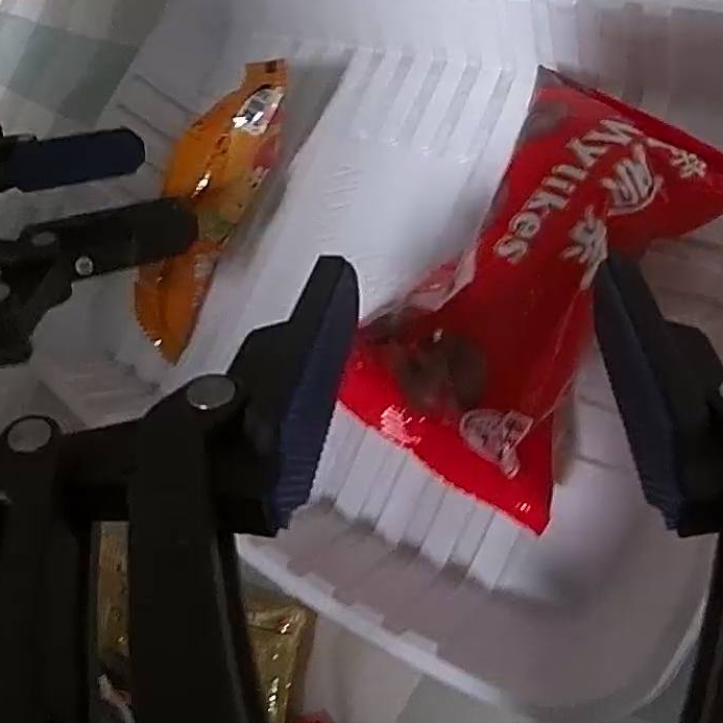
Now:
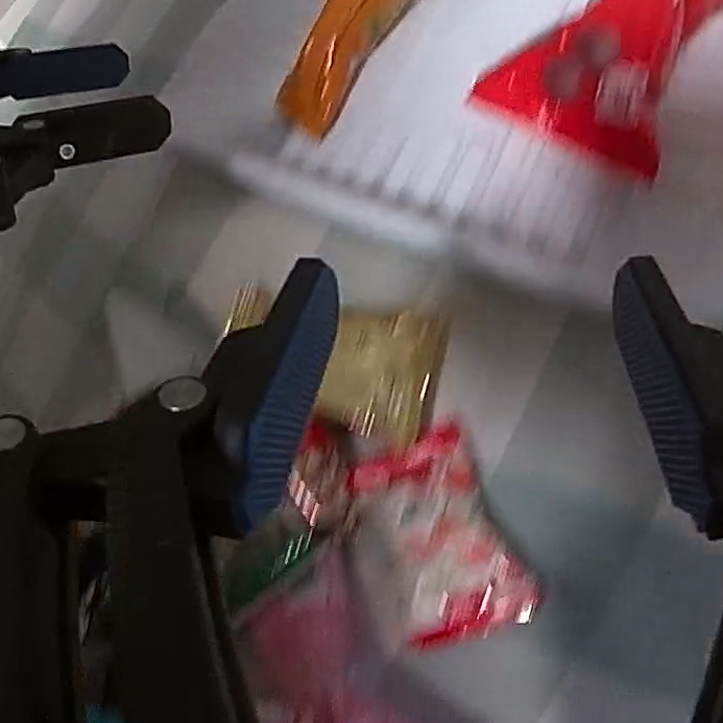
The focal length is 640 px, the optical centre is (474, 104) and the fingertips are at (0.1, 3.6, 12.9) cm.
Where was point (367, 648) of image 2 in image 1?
out of view
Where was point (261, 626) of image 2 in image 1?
out of view
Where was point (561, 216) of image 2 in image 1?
[431, 538]
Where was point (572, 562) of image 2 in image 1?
out of view
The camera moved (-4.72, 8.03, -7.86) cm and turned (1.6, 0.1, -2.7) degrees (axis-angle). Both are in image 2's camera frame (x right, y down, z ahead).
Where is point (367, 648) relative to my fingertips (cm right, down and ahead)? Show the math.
Same point in image 1: out of view, so can't triangulate
Depth by eye ≈ 14.9 cm
Right of the camera ≈ -3.5 cm
Down from the camera ≈ 17.7 cm
From the fingertips = (right, down, depth) - fingertips = (-3.5, 17.7, 14.9) - (0.1, 3.6, 12.9) = (-3.6, 14.1, 2.0) cm
Between the fingers? no
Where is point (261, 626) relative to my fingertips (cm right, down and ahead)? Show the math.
Same point in image 1: out of view, so can't triangulate
Depth by eye ≈ 14.5 cm
Right of the camera ≈ -6.8 cm
Down from the camera ≈ 16.8 cm
From the fingertips = (right, down, depth) - fingertips = (-6.8, 16.8, 14.5) - (0.1, 3.6, 12.9) = (-6.9, 13.2, 1.6) cm
Between the fingers? no
